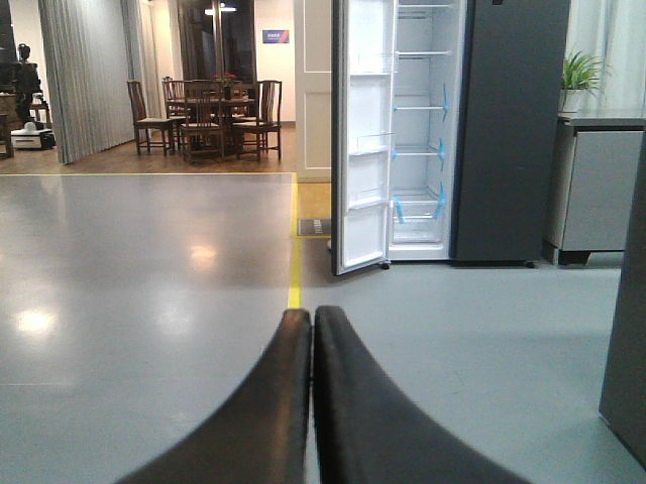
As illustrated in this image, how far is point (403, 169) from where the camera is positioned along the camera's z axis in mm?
3071

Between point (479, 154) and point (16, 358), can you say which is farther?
point (479, 154)

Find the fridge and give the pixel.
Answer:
[505,132]

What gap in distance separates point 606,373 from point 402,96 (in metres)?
1.936

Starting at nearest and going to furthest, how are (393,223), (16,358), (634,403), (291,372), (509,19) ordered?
(291,372) → (634,403) → (16,358) → (509,19) → (393,223)

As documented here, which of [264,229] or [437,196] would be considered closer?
[437,196]

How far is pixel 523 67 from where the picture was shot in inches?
95.45

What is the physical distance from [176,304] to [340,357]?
7.674 ft

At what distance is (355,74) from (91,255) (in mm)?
1898

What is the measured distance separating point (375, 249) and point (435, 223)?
392mm

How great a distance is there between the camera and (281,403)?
3.00 inches

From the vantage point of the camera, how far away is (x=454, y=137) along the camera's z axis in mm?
2578

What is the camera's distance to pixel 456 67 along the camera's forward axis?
249.8 centimetres

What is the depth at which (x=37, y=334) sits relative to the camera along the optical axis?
2.062 meters

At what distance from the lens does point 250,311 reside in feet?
7.313

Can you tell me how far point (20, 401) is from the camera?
5.316 feet

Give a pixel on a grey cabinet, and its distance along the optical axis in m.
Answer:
[596,182], 2.588 m

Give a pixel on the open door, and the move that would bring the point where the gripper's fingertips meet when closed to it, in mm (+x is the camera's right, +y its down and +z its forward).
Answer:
(363,141), offset (255, -404, 2277)

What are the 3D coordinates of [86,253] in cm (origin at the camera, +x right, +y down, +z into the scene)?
(-135.7, 20.9, 303.8)

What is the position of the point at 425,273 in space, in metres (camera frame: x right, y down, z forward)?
(0.604, 0.288, 2.630)
